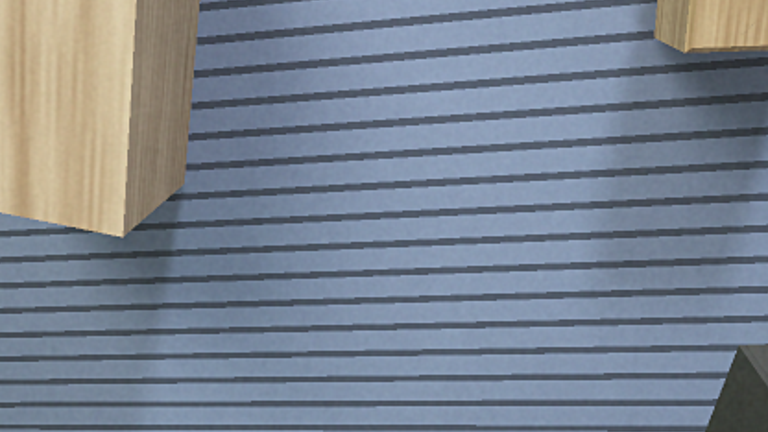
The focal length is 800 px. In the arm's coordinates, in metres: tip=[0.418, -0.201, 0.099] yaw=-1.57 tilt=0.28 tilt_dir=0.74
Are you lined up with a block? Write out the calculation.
Block: at (65, 60)
Going straight down, the gripper lands at: (392, 139)
Offset right in the image ≈ -0.079 m
Offset up in the image ≈ 0.027 m
Image right, in the arm's axes = (cos(yaw), sin(yaw)) = (cos(-1.57), sin(-1.57)) = (0.001, -1.000)
Image up, in the arm's axes = (-sin(yaw), cos(yaw)) = (1.000, 0.001)
Move = offset right * image right + offset up * image up = -0.079 * (0.001, -1.000) + 0.027 * (1.000, 0.001) = (0.027, 0.079) m
Target = tip + move = (0.418, -0.201) + (0.027, 0.079) = (0.445, -0.122) m
Length of the move = sqrt(0.027^2 + 0.079^2) = 0.083 m
Lined up (within 0.02 m)? 0.083 >= 0.02, so no
